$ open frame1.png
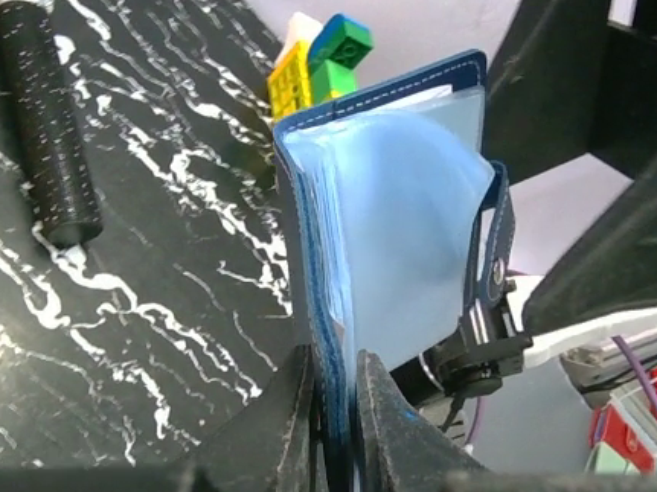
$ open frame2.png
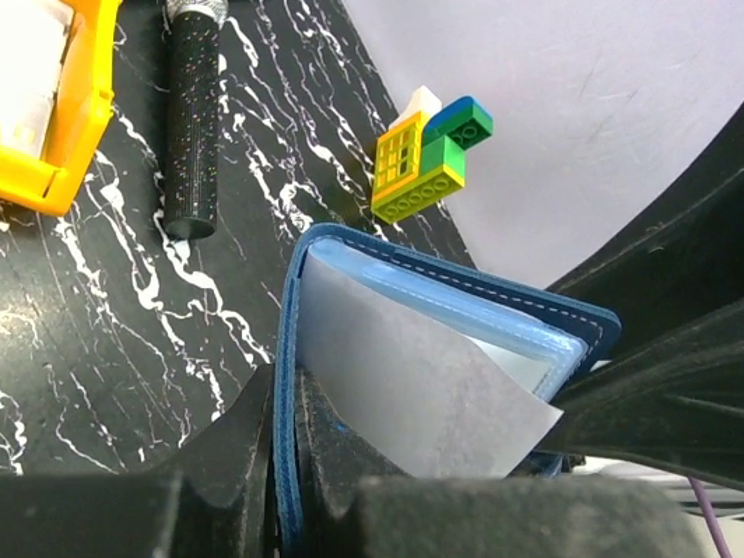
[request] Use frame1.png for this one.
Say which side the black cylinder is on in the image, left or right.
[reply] left
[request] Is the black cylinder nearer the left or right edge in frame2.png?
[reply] left
